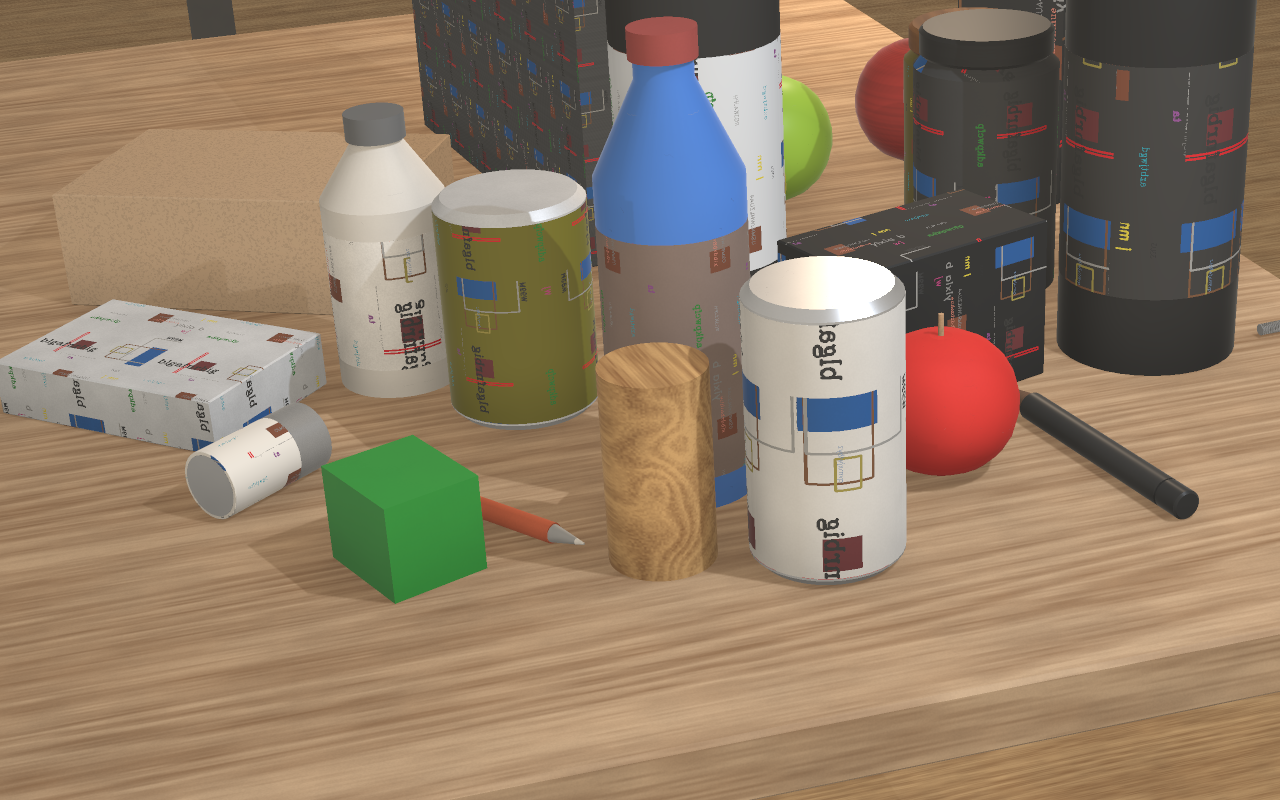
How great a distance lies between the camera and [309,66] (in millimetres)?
1643

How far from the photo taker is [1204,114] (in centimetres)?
97.0

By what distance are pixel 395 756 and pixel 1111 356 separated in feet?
1.46

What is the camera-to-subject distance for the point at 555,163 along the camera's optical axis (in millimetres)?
1225

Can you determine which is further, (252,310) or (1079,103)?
(252,310)

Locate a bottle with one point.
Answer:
(383, 259)

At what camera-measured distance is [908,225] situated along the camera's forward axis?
1004mm

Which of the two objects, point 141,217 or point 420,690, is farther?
point 141,217

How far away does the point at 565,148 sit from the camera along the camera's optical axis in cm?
120.3

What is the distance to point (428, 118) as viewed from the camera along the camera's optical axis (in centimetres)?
146.5

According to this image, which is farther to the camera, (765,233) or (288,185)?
(288,185)

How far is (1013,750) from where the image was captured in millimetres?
2010

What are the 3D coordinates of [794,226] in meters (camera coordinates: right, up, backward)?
(0.092, 0.104, -1.247)

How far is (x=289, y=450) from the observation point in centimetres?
94.9

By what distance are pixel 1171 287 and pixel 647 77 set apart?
0.30 m

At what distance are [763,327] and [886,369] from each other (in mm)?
52

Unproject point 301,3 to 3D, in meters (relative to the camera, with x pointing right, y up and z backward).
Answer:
(-0.808, 0.946, -4.982)

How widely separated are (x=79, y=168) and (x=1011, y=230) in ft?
2.36
